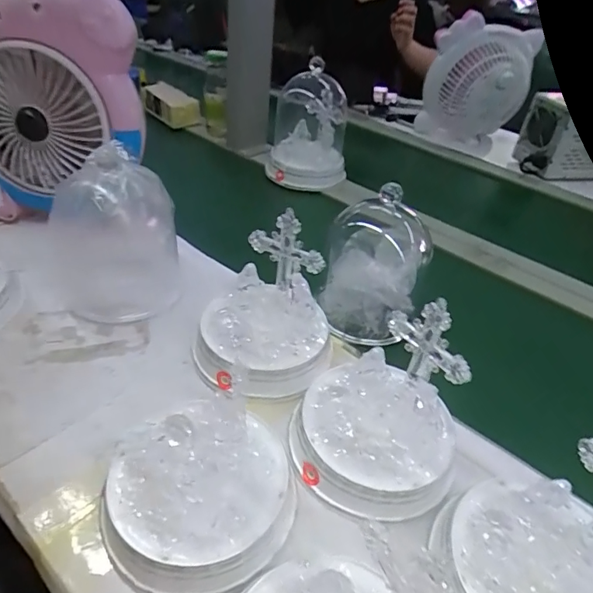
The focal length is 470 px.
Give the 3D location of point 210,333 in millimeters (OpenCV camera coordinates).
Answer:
(-89, 39, 484)

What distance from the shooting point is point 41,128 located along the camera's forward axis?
1.920 feet

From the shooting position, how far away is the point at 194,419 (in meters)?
0.400

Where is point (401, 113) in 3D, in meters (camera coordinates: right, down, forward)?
(0.268, -0.466, 1.197)

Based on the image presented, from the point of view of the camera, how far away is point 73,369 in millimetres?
482

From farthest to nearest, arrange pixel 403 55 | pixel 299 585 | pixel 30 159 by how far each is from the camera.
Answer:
pixel 403 55
pixel 30 159
pixel 299 585

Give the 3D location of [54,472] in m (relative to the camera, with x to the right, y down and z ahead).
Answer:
(-0.202, 0.148, 0.392)

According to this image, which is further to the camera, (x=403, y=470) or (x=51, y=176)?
(x=51, y=176)

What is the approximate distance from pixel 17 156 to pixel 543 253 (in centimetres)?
109.7

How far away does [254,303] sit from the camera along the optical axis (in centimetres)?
51.7

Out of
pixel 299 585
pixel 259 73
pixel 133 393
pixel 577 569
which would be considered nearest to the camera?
pixel 299 585

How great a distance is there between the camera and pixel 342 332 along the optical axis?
0.560 meters

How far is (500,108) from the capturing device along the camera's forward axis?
1055 millimetres

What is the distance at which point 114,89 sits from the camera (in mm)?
667

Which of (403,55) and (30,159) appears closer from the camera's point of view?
(30,159)

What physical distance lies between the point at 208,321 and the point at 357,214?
0.673ft

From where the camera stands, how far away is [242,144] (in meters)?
1.029

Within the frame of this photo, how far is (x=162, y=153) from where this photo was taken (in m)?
1.001

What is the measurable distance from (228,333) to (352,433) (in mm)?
161

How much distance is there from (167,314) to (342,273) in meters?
0.208

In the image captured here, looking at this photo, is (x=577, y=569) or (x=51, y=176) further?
(x=51, y=176)

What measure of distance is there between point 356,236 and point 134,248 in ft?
0.874

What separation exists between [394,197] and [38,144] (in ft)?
1.526
